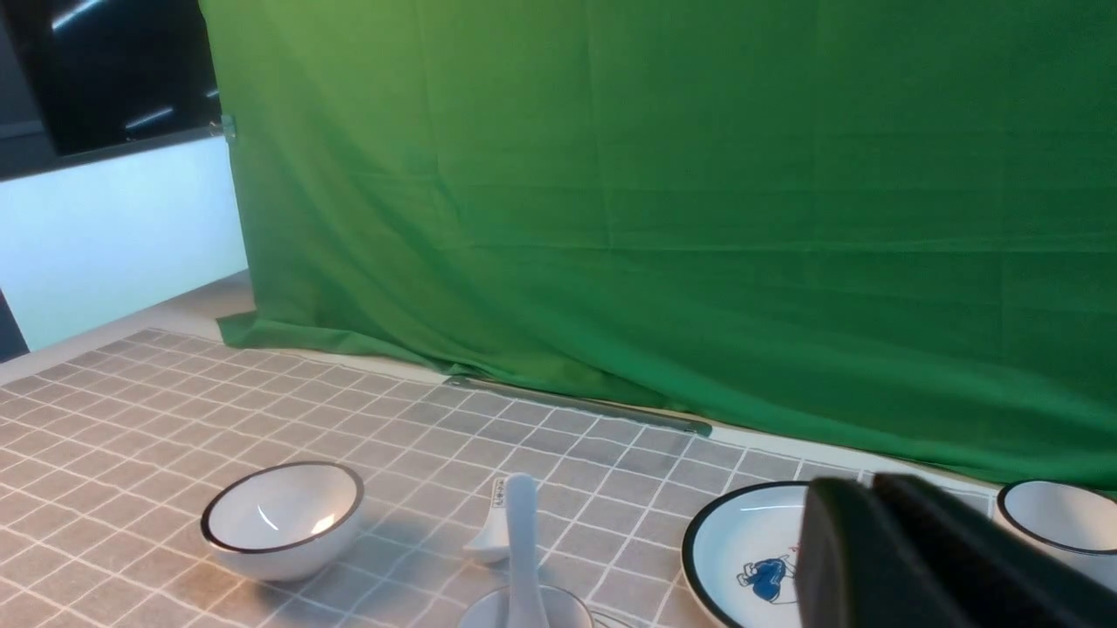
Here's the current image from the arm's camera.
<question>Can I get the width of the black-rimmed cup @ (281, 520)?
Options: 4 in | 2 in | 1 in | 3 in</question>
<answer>4 in</answer>
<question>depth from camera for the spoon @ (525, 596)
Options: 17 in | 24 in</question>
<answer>17 in</answer>
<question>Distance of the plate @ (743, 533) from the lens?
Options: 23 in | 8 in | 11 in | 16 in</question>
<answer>23 in</answer>
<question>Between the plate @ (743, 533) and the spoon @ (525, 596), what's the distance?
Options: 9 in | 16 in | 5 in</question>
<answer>9 in</answer>
